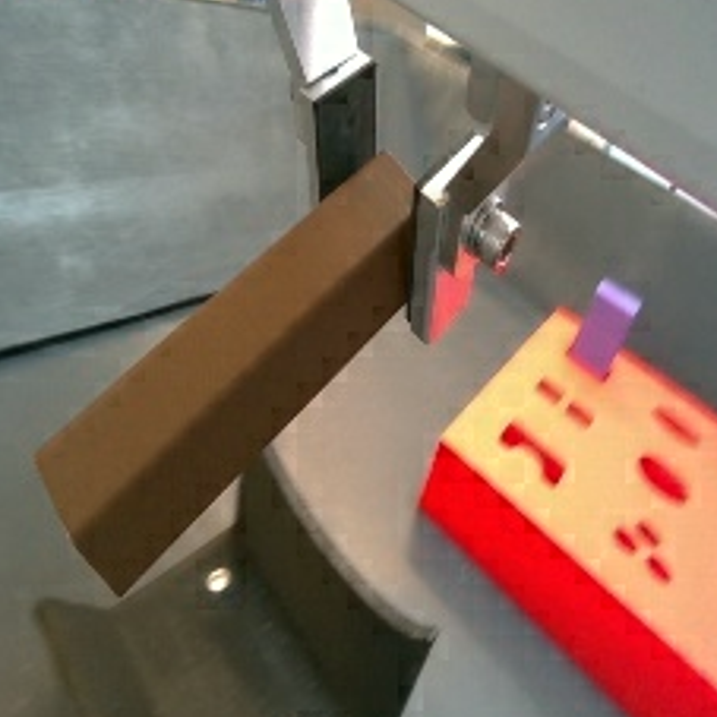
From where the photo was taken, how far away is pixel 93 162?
1.215 feet

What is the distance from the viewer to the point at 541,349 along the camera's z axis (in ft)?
1.346

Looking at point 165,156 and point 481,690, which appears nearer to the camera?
point 481,690

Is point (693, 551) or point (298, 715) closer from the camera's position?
point (298, 715)

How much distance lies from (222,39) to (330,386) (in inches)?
10.78

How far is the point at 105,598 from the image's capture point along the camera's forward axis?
244mm

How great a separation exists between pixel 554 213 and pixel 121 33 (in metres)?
0.448

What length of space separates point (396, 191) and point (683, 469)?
0.332 m

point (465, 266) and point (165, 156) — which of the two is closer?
point (465, 266)

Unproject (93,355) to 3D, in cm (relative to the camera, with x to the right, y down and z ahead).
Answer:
(-18.6, -0.2, 34.6)

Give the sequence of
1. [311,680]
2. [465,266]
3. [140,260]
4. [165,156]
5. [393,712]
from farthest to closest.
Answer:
[165,156], [140,260], [311,680], [393,712], [465,266]

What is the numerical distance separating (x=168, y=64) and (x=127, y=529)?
0.402 metres

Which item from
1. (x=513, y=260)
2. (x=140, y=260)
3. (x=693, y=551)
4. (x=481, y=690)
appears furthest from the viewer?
(x=513, y=260)

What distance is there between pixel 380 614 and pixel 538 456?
0.170 metres

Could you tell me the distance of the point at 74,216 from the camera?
0.357 metres

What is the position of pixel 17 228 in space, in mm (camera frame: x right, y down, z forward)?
(-231, -66, 333)

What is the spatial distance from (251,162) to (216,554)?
0.295m

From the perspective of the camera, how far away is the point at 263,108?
1.579ft

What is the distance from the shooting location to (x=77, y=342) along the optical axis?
350mm

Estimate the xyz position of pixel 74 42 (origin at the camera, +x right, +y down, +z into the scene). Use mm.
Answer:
(-217, -181, 375)

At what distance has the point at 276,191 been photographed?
47.8cm

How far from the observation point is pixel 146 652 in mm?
226

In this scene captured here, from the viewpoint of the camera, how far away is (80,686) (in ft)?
0.604
